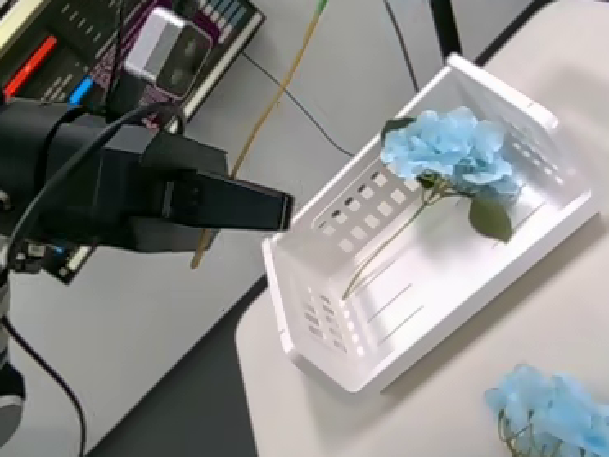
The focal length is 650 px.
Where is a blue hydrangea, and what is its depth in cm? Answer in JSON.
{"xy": [470, 153], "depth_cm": 74.6}
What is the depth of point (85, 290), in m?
2.590
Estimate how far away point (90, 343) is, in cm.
270.8
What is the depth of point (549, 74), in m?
0.844
